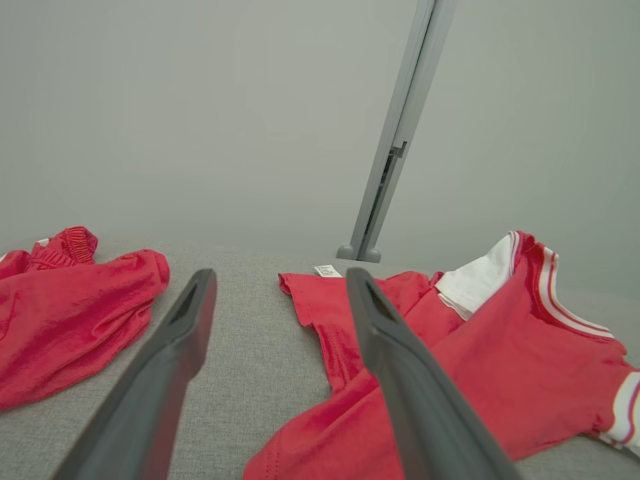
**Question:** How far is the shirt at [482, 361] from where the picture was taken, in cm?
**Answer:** 29.7 cm

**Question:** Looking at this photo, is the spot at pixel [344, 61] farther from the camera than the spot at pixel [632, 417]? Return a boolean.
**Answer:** True

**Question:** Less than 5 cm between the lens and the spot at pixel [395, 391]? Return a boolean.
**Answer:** False

